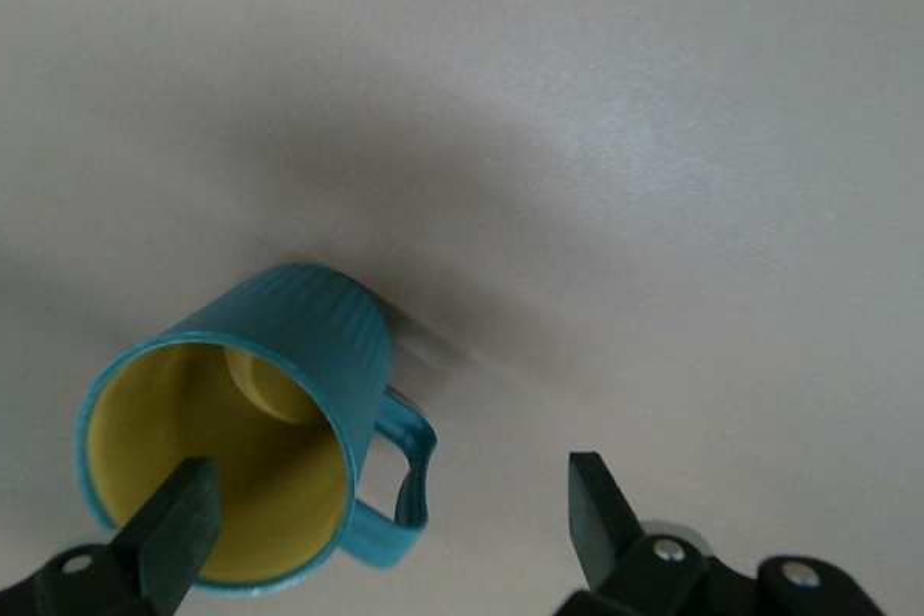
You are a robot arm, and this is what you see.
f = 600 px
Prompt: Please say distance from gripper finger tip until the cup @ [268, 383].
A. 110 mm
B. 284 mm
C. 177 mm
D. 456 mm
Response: A

